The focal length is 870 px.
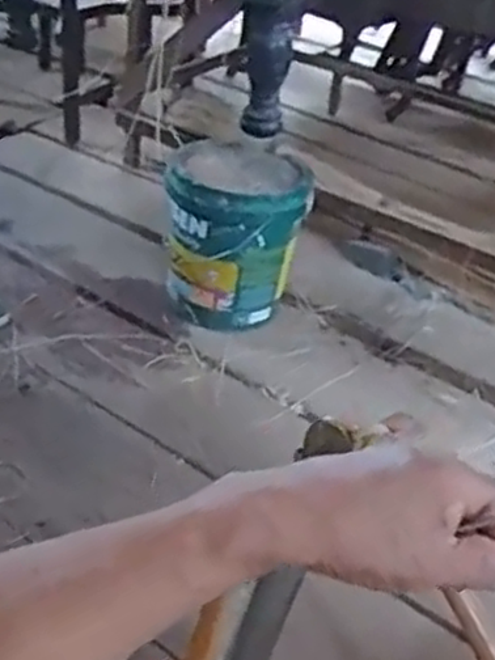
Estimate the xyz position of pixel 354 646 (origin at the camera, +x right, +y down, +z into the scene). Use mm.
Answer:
(151, 450, 1246)

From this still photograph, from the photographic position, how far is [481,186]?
2.846 meters

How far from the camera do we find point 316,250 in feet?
7.295

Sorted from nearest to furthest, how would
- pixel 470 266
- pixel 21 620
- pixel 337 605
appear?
pixel 21 620 → pixel 337 605 → pixel 470 266

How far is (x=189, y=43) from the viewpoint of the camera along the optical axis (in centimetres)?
237.6

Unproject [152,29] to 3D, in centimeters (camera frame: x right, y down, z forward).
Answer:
(-26.2, -82.8, 238.8)

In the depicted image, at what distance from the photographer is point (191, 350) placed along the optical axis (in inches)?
72.14

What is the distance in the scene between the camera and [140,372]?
177.7 cm

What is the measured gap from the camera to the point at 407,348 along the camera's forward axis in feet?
6.337

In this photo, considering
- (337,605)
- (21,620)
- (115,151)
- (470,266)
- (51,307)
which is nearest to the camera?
(21,620)

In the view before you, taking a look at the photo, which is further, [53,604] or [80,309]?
[80,309]

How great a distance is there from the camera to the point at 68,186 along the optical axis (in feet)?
8.553

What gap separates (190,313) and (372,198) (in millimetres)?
578

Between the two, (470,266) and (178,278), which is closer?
(178,278)

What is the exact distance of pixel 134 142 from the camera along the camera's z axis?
8.037 ft

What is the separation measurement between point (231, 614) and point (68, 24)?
2483 millimetres

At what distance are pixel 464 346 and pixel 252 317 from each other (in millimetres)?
480

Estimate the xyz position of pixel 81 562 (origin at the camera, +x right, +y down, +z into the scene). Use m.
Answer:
(-0.073, 0.102, 0.378)

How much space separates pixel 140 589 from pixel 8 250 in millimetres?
1869

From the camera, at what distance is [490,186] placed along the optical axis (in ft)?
9.252

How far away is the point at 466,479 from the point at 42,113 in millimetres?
2619

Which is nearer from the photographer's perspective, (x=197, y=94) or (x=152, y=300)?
(x=152, y=300)

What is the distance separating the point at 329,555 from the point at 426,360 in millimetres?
1559
